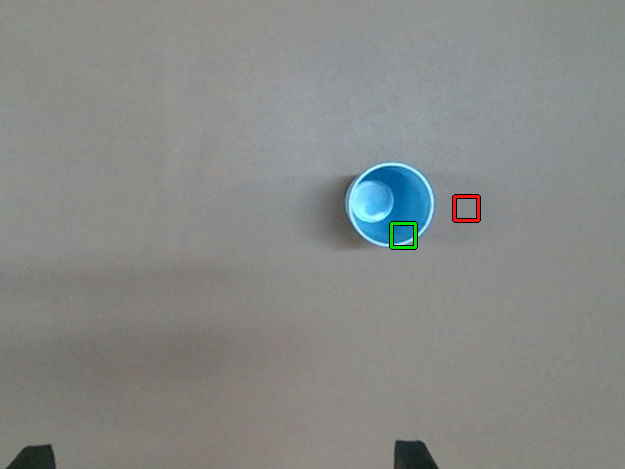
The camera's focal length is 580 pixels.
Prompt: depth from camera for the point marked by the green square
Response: Close to 590 millimetres.

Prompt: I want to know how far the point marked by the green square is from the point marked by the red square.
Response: They're about 105 millimetres apart.

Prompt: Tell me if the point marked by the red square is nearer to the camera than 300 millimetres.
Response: no

